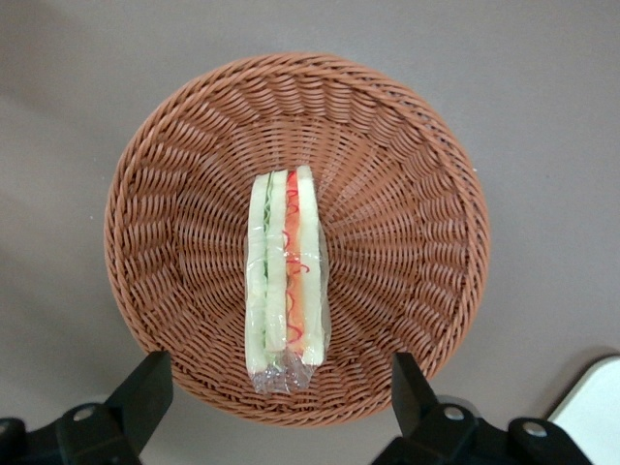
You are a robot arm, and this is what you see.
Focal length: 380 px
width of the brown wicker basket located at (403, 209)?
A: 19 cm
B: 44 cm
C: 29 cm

C

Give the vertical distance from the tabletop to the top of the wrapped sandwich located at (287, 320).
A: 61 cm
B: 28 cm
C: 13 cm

C

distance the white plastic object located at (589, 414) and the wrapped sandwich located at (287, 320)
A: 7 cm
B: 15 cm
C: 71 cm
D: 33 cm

D

